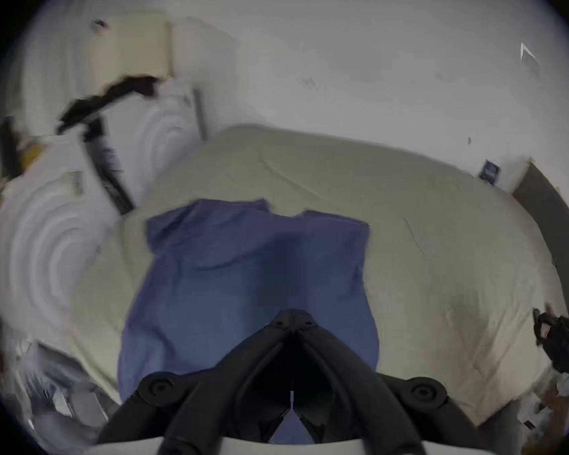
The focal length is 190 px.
Input: How far from the camera would you say the spot at x=373, y=242 is?
Output: 40.9 centimetres.
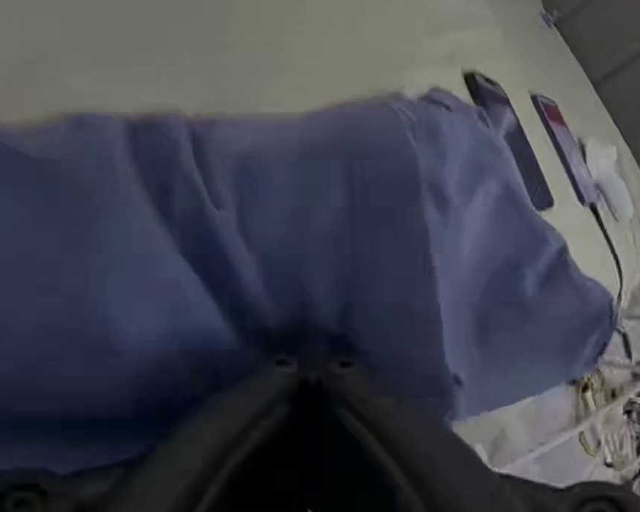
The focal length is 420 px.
Input: How far from the camera would you say the spot at x=89, y=58 is?
Output: 13.5 centimetres.
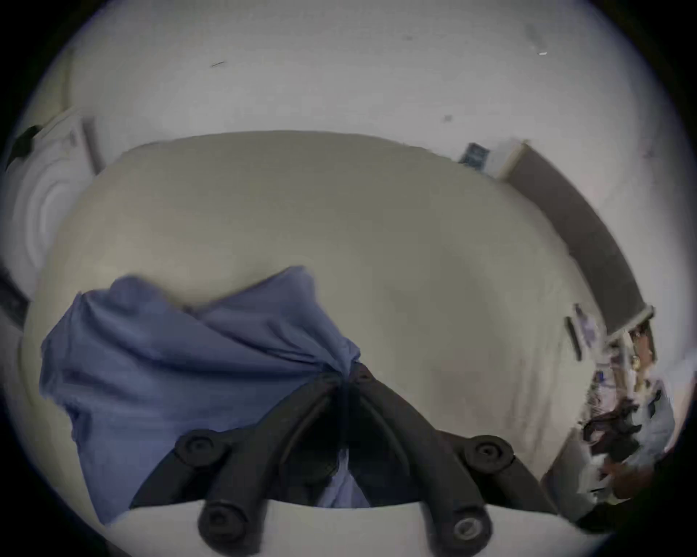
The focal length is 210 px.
Input: How far from the camera would you say the spot at x=425, y=395 is?
Output: 20.3 centimetres.
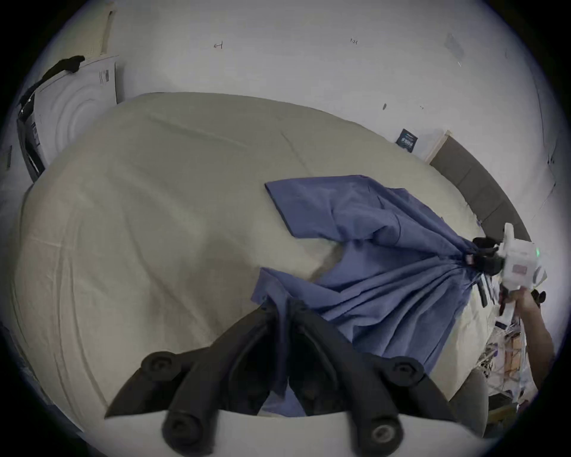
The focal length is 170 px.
Input: How far from the camera would you say the spot at x=202, y=123 is?
Output: 32.5 centimetres.
